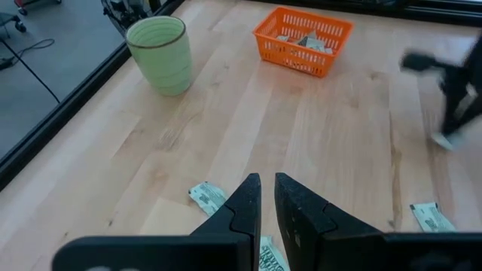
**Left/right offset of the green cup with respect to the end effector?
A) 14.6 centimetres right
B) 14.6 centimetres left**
B)

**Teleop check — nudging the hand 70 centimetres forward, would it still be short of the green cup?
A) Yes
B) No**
B)

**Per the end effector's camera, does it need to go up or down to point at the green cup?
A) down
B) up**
B)

